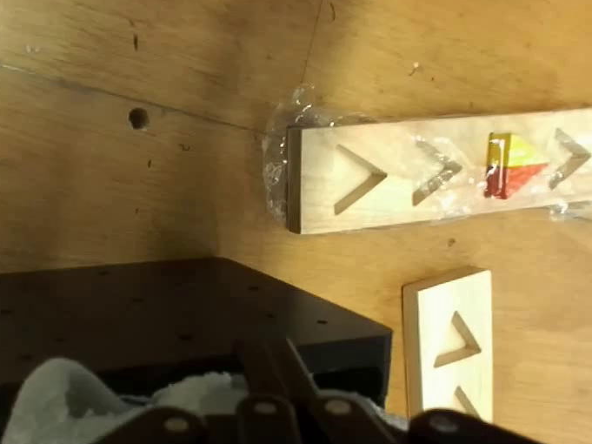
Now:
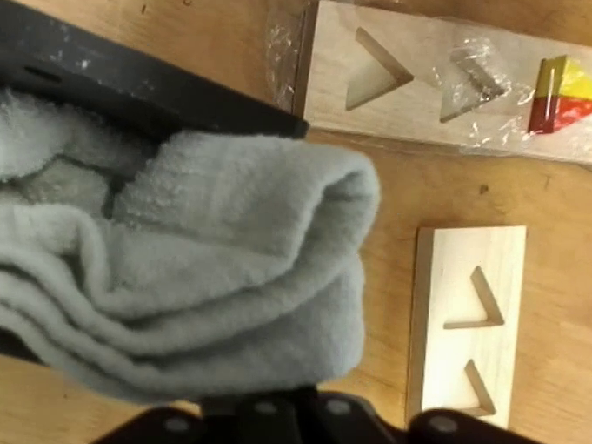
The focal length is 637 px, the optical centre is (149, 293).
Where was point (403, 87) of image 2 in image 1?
[380, 184]
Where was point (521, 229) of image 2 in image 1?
[486, 272]
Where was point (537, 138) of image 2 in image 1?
[493, 201]
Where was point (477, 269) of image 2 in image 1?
[455, 313]
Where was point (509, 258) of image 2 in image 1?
[480, 298]
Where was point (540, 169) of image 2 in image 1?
[495, 215]
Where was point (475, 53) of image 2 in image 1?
[435, 143]
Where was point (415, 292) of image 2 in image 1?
[406, 340]
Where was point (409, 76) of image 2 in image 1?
[383, 174]
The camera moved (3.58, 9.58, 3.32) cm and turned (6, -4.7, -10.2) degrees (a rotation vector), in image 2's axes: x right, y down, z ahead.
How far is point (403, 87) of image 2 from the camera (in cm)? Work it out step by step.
Match in image 1: (380, 184)
Lens distortion: small
With the camera's turn undone = (380, 184) rotated by (-6, 4.7, 10.2) degrees = (449, 297)
Shift in y = 297 - 87 = 210 px
Pixels from centre = 297 - 293 = 4 px
Depth = (focal length × move down - pixels from centre × move ahead) / shift = (637 × 9.58 - 4 × 3.32) / 210 = (6102.46 - 13.28) / 210 = 6089.18 / 210 = 29.0 cm
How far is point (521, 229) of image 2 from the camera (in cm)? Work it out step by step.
Match in image 1: (486, 272)
Lens distortion: small
With the camera's turn undone = (486, 272) rotated by (-6, 4.7, 10.2) degrees = (551, 407)
Shift in y = 407 - 229 = 178 px
Pixels from centre = 407 - 293 = 114 px
Depth = (focal length × move down - pixels from centre × move ahead) / shift = (637 × 9.58 - 114 × 3.32) / 178 = (6102.46 - 378.48) / 178 = 5723.98 / 178 = 32.2 cm
